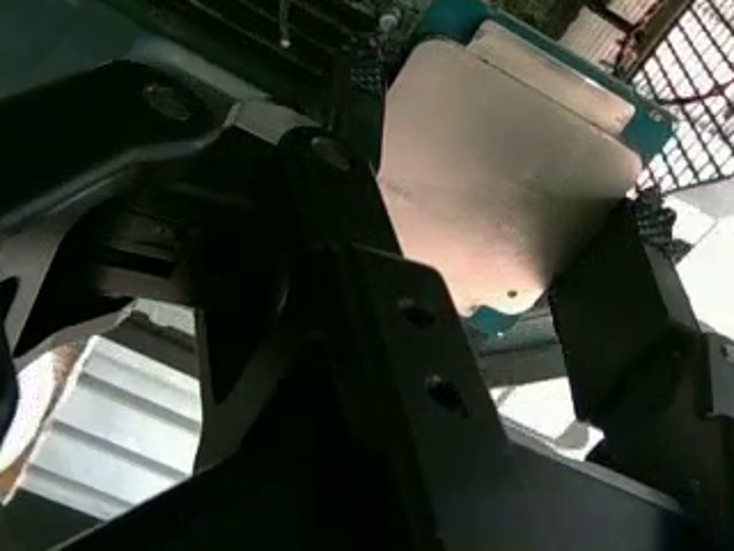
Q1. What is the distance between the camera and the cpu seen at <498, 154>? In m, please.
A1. 0.143

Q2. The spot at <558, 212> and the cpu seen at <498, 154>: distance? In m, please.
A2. 0.014

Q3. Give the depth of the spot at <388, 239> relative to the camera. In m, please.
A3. 0.099

